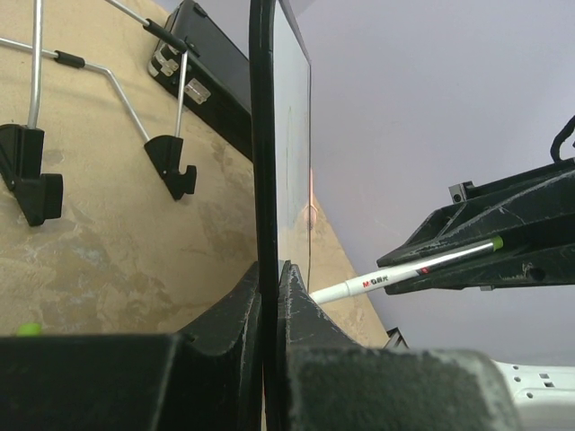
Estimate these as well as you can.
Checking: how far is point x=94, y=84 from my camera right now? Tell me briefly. Looks like 36.6 cm.
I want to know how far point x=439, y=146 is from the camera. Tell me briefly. The depth is 66.6 cm.
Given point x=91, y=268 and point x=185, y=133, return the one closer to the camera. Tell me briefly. Pretty sure it's point x=91, y=268.
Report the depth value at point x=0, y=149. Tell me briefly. About 23.6 cm from the camera.
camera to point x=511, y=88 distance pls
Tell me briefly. That's 60.8 cm.
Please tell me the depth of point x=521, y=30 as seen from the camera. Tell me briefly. Around 60.0 cm.
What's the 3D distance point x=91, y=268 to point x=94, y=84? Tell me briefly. Looks like 21.5 cm.
